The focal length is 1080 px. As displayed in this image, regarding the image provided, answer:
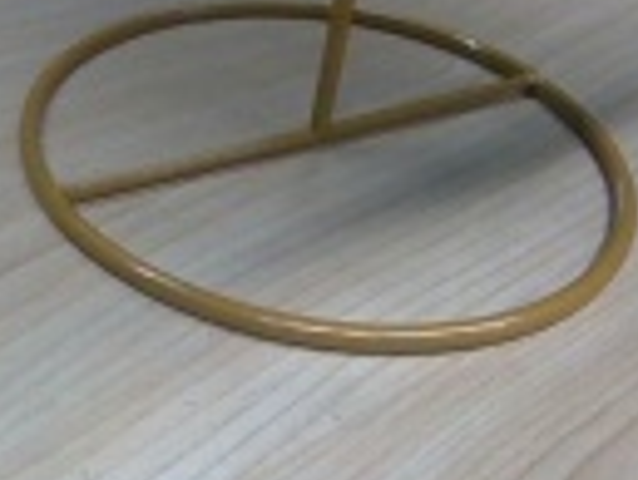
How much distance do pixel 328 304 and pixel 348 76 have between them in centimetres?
10.4

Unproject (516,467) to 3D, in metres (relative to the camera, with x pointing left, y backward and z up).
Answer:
(-0.035, -0.213, -0.041)

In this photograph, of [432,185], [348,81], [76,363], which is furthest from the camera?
[348,81]

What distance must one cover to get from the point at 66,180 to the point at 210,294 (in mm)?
56

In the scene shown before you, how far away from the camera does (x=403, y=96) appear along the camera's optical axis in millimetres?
318

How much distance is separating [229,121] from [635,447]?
0.132 metres

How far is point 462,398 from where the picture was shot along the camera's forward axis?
0.225 m

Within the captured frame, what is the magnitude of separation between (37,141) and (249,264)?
6.6 cm

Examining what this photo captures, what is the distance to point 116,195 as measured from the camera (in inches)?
10.24

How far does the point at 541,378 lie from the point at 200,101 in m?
0.122

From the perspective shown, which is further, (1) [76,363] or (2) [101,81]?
(2) [101,81]

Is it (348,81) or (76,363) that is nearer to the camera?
(76,363)

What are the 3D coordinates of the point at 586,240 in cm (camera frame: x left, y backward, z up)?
(-6.2, -27.5, 0.1)

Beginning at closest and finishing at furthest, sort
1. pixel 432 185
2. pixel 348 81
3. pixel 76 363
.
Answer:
pixel 76 363 < pixel 432 185 < pixel 348 81

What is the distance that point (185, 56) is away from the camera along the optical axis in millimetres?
322

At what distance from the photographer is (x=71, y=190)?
0.255 m

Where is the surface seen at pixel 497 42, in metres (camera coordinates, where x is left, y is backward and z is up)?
(-0.056, -0.358, 0.065)

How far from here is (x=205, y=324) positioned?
9.05 inches

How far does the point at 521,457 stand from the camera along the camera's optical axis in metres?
0.216

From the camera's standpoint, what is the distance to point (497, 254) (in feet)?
0.867

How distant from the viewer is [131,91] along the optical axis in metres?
0.302

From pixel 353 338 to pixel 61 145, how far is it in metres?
0.096

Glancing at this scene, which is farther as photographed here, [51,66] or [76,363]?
[51,66]
